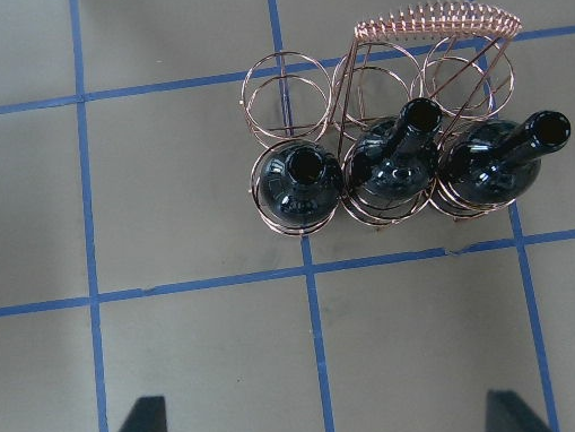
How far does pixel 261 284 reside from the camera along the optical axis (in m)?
0.588

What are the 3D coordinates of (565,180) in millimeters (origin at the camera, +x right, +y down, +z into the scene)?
(315, -40, 597)

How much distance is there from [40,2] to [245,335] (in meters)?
0.474

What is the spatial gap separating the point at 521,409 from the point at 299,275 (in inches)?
18.12

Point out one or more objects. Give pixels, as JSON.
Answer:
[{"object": "copper wire basket", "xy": [284, 85]}]

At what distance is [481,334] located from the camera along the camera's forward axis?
57.6cm

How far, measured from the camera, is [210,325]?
58.4 centimetres

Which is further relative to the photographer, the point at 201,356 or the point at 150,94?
the point at 150,94

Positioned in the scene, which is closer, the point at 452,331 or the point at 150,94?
the point at 452,331

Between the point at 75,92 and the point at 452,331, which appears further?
the point at 75,92

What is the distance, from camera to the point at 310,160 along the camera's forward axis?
34.6 centimetres

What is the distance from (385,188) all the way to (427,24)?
17.6cm

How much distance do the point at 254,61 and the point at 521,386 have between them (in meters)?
0.471

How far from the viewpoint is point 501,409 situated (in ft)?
0.448

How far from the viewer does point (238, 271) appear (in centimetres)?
59.1

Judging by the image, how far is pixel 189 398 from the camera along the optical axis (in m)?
0.574

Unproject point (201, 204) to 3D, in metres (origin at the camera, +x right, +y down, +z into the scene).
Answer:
(-0.099, -0.014, 0.602)

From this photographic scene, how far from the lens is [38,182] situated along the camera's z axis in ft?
2.000
